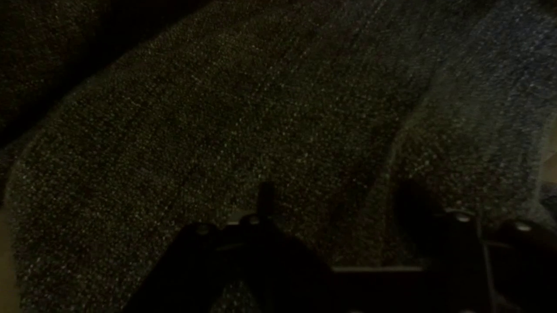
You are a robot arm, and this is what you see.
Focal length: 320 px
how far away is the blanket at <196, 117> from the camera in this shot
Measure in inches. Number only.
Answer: 8.4
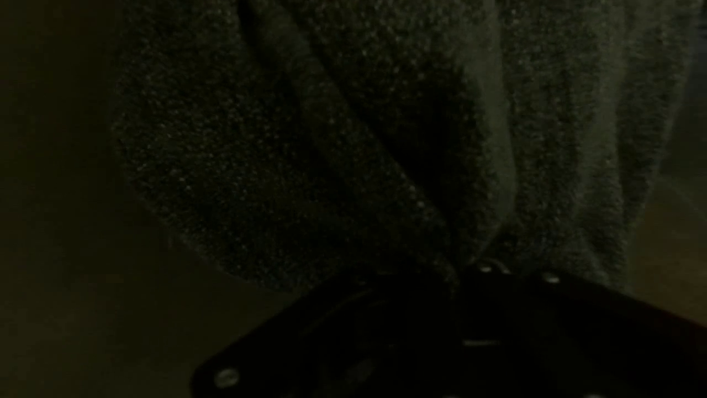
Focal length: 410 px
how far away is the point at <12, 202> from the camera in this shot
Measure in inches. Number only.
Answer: 8.2
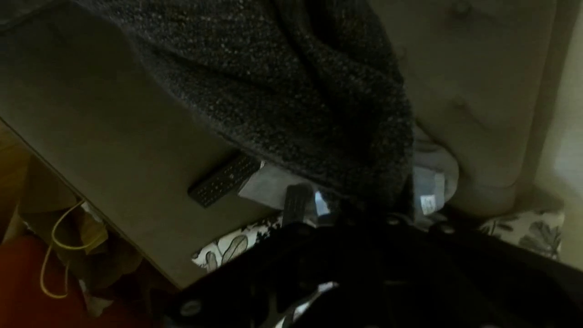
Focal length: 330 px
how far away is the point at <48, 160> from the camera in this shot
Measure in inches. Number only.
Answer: 22.6
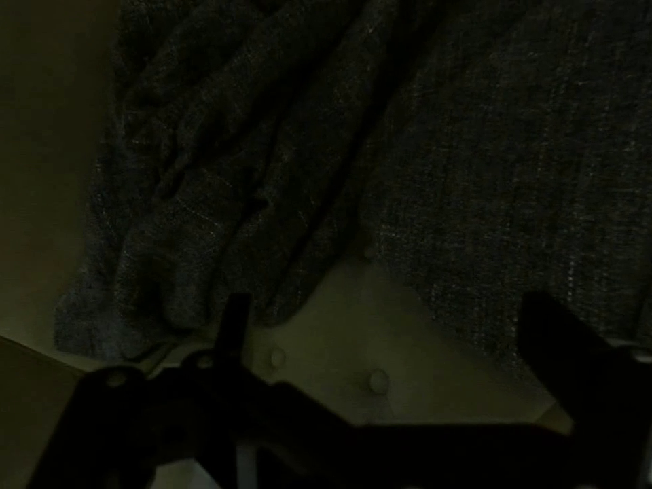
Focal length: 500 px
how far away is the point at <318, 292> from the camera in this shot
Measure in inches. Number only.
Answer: 20.6
